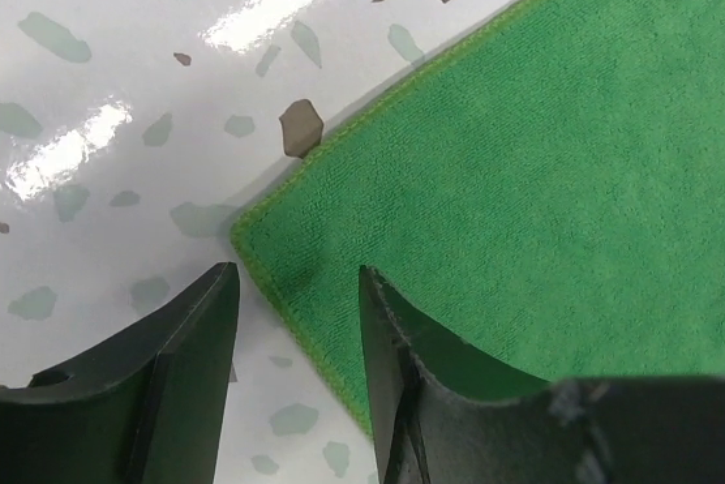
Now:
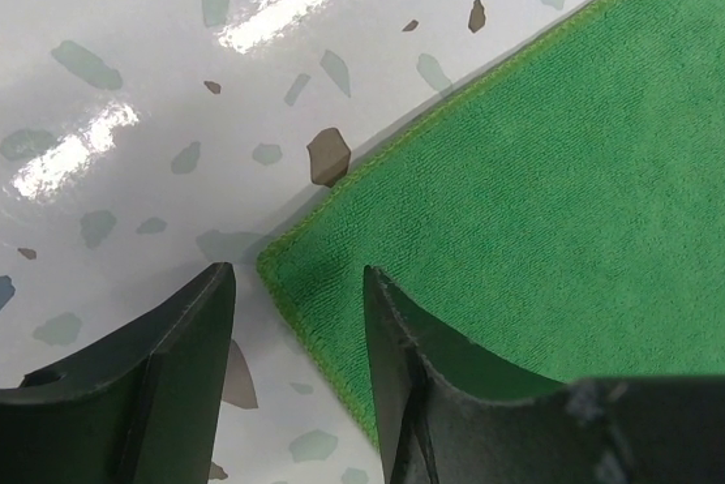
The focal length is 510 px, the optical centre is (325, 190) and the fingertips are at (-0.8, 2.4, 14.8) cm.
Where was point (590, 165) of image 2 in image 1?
[564, 135]
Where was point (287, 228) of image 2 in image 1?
[260, 199]
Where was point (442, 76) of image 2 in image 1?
[414, 46]
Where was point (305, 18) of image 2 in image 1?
out of view
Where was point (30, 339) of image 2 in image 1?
[5, 314]
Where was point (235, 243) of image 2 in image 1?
[209, 215]
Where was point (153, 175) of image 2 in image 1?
[125, 148]
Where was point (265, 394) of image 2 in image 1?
[243, 368]
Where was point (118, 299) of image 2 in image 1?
[93, 272]
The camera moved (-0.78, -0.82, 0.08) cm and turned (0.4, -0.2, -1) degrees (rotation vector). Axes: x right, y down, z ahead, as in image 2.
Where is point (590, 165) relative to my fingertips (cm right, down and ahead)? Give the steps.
Match in image 1: (564, 135)
Lens distortion: small
Corrected for the turn = (564, 135) rotated by (-0.4, 0.2, 1) degrees = (567, 143)
Shift in x = 567 - 590 = -23 px
Pixels from centre = 567 - 325 = 242 px
Depth = (focal length * move right - pixels from centre * move ahead) / shift = (510 * (-0.78) - 242 * 0.08) / (-23) = (-397.8 - 19.36) / (-23) = -417.16 / (-23) = 18.1 cm
Right of the camera = (x - centre x) * depth / focal length = (590 - 325) * 18.1 / 510 = 9.4 cm
Down from the camera = (y - centre y) * depth / focal length = (165 - 190) * 18.1 / 510 = -0.9 cm
Offset = (right, down, depth) - fingertips = (9.4, -0.9, 18.1) - (-0.8, 2.4, 14.8) = (10.2, -3.3, 3.3) cm
Between the fingers? no
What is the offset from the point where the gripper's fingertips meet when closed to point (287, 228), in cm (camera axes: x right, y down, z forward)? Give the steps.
Match in image 1: (260, 199)
Lens distortion: small
Corrected for the turn = (260, 199) rotated by (-0.4, 0.2, 1) degrees = (262, 201)
Shift in y = 201 - 228 = -27 px
Pixels from centre = 201 - 190 = 11 px
Depth = (focal length * move down - pixels from centre * move ahead) / shift = (510 * (-0.82) - 11 * 0.08) / (-27) = (-418.2 - 0.88) / (-27) = -419.08 / (-27) = 15.5 cm
Right of the camera = (x - centre x) * depth / focal length = (287 - 325) * 15.5 / 510 = -1.2 cm
Down from the camera = (y - centre y) * depth / focal length = (228 - 190) * 15.5 / 510 = 1.2 cm
Offset = (right, down, depth) - fingertips = (-1.2, 1.2, 15.5) - (-0.8, 2.4, 14.8) = (-0.4, -1.2, 0.7) cm
Between the fingers? maybe
